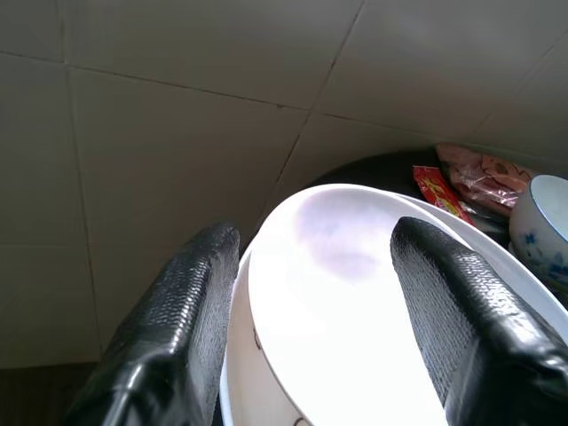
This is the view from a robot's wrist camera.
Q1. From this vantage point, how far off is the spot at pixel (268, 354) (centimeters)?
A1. 11.8

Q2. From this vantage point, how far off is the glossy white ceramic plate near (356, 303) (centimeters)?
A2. 20.8

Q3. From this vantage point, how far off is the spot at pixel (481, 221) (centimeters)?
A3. 33.5

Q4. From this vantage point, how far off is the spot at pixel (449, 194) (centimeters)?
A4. 34.3

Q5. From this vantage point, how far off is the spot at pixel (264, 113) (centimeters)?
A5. 32.4

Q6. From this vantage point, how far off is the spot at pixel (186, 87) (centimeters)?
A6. 29.0

